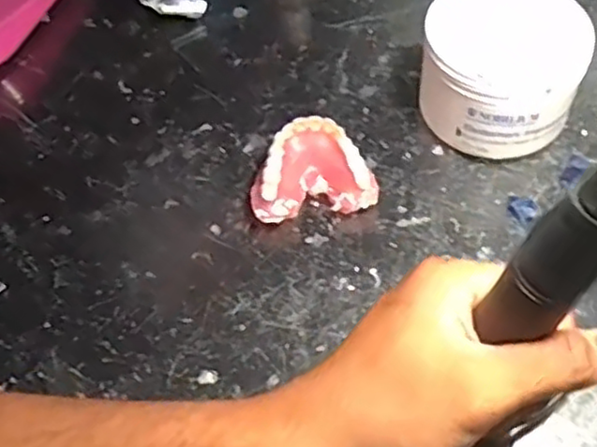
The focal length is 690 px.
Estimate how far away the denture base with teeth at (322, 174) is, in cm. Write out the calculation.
Edges: (249, 190), (379, 189)
Real size ≈ 7.2 cm
Size in pixels = sqrt((379 - 249)^2 + (190 - 189)^2) = 130 px
Depth = focal length * real size / size in pixels = 690 * 7.2 / 130 = 38.2 cm
